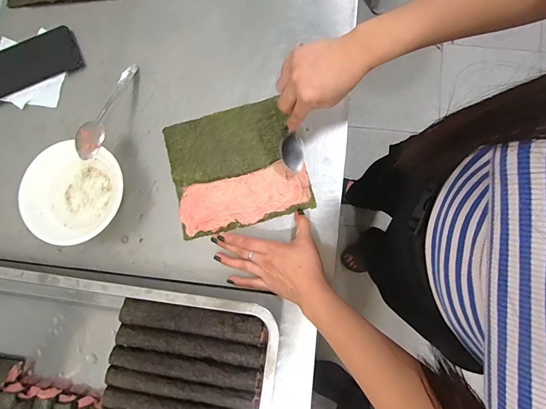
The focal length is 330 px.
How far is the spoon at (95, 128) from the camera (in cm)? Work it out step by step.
Edge pixels: (138, 69), (76, 150)
Real size across the line of sight ≈ 15.7 cm
Size in pixels = √((138 − 76)² + (150 − 69)²) = 102 px
Distance = focal length × real size ÷ size in pixels = 330 × 15.7 ÷ 102 = 50.8 cm
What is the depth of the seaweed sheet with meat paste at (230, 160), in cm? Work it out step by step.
Edge pixels: (178, 210), (309, 175)
Real size across the line of sight ≈ 20.4 cm
Size in pixels = √((309 − 178)² + (210 − 175)²) = 136 px
Distance = focal length × real size ÷ size in pixels = 330 × 20.4 ÷ 136 = 49.5 cm
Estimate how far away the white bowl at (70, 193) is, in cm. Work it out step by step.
Edge pixels: (70, 139), (70, 246)
Real size across the line of sight ≈ 15.6 cm
Size in pixels = 246 − 139 = 107 px
Distance = focal length × real size ÷ size in pixels = 330 × 15.6 ÷ 107 = 48.1 cm
